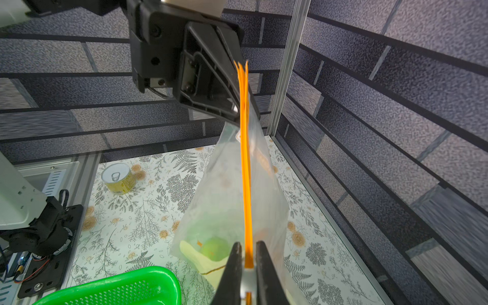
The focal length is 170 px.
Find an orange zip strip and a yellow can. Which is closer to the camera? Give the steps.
Orange zip strip: pixel (243, 74), depth ≈ 11.8 cm
Yellow can: pixel (117, 177), depth ≈ 51.7 cm
Depths: 11.8 < 51.7
Answer: orange zip strip
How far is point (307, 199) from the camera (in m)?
0.632
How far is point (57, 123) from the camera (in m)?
0.534
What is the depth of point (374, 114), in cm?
44.0
